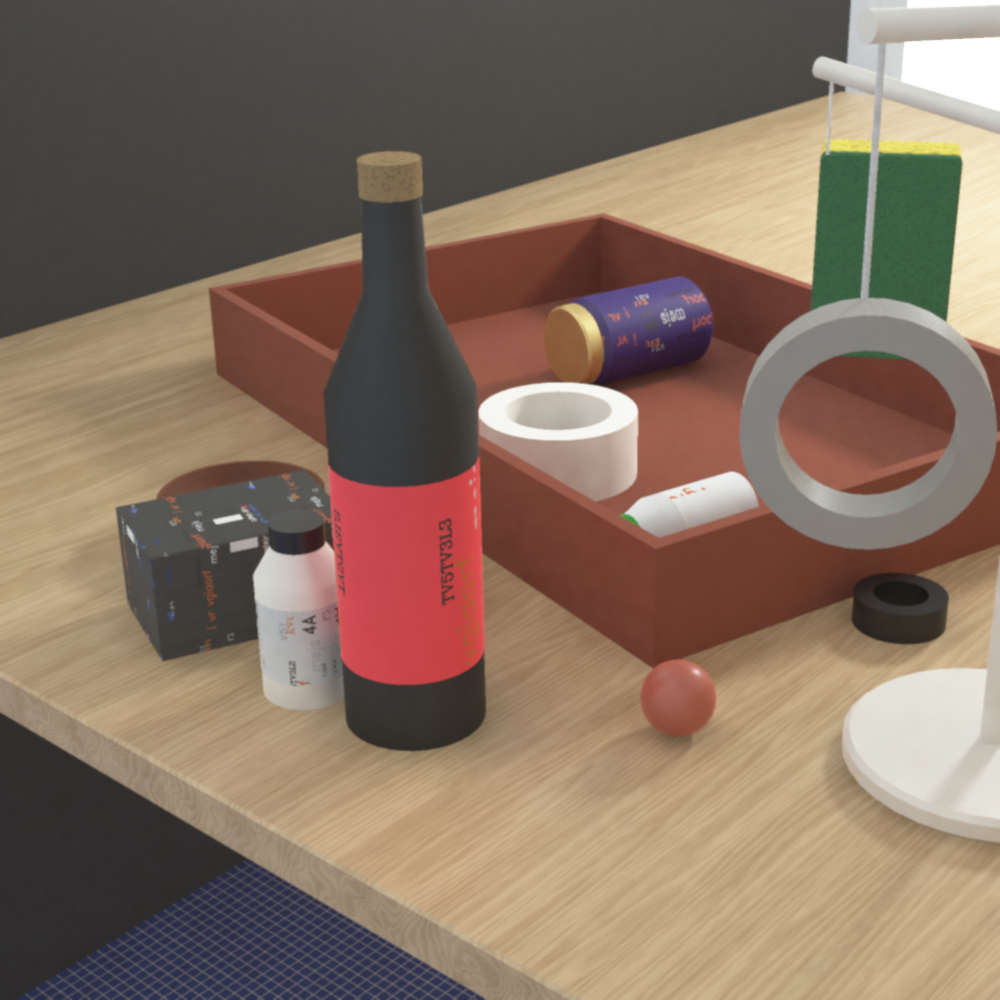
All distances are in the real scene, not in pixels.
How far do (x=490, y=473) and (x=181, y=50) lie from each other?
2.373ft

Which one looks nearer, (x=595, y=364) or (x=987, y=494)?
(x=987, y=494)

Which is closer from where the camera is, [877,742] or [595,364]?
[877,742]

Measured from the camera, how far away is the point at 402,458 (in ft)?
2.638

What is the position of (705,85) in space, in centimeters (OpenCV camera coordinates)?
(27.2, -54.8, 221.8)

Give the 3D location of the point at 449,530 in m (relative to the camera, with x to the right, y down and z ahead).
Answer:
(-0.025, 0.015, 0.828)

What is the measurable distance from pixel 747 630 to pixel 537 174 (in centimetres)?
113.5

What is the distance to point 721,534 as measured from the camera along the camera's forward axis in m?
0.938

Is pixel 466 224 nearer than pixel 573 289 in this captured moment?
No

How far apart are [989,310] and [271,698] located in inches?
34.45

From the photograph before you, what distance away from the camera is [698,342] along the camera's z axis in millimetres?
1362

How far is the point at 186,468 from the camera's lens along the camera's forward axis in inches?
48.16

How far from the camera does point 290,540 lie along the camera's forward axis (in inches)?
34.68

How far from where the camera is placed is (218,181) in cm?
164.6

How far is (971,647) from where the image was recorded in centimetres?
95.9

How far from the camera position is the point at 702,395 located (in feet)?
4.362

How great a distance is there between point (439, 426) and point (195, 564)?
21.7 cm

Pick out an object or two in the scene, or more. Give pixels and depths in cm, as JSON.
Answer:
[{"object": "sponge", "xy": [899, 225], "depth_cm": 82.3}]
